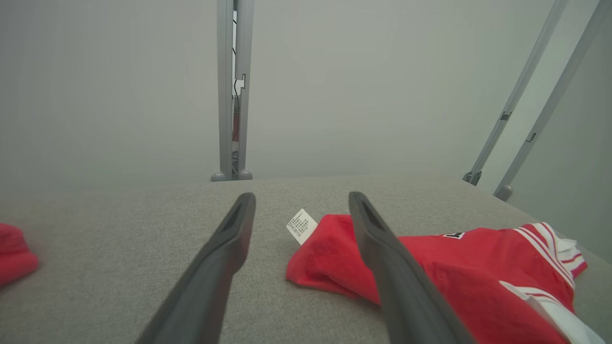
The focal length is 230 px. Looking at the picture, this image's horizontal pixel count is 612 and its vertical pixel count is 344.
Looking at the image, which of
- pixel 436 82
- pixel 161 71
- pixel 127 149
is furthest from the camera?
pixel 436 82

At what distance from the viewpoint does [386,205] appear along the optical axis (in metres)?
0.370

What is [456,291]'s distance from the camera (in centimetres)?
16.5

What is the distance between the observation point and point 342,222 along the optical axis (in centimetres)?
21.8

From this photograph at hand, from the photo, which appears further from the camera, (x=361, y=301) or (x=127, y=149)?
(x=127, y=149)

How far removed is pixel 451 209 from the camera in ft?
1.298

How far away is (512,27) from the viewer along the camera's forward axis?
27.43 inches

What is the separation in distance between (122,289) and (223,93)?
1.554 ft

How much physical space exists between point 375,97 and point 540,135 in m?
0.625

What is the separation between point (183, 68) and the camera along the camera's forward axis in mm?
496

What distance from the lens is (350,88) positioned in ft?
2.114

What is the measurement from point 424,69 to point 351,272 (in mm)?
710

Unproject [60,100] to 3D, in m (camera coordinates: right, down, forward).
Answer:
(-0.488, -0.164, 0.445)

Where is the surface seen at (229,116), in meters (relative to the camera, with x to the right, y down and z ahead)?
(-0.187, -0.163, 0.585)

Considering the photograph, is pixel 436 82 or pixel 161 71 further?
pixel 436 82

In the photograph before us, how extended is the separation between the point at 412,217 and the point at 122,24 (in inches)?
24.29

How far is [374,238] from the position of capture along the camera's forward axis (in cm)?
7.8

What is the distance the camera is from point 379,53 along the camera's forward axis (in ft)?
2.031

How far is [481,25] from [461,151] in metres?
0.435

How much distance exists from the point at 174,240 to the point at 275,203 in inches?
5.20

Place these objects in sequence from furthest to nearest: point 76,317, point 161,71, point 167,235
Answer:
point 161,71 → point 167,235 → point 76,317

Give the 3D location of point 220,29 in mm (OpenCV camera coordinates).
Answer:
(-177, -322, 486)

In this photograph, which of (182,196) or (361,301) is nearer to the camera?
(361,301)
